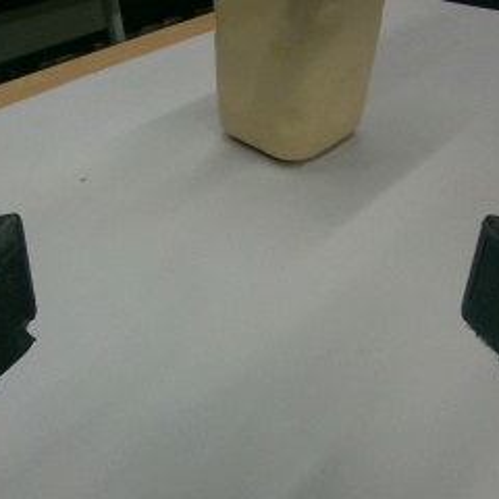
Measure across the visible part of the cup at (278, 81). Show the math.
Actual size ≈ 9.7 cm
Endpoints: (217, 81), (369, 81)
Size in pixels = 369 - 217 = 152 px
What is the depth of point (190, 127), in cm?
34.2
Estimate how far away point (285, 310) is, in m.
0.212
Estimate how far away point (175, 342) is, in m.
0.202
